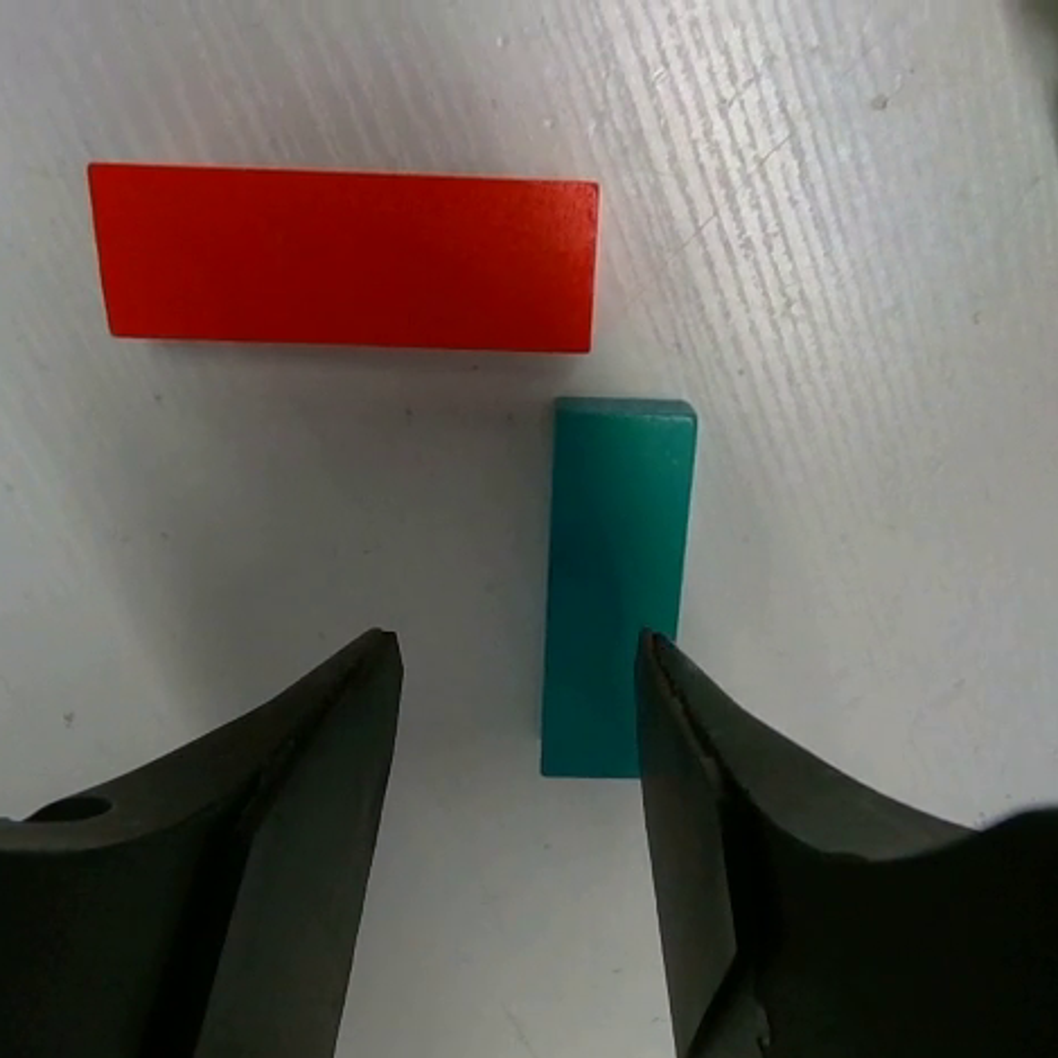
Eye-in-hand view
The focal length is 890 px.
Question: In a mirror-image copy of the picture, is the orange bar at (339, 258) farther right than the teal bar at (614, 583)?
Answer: yes

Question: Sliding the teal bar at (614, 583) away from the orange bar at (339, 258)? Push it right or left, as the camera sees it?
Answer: right

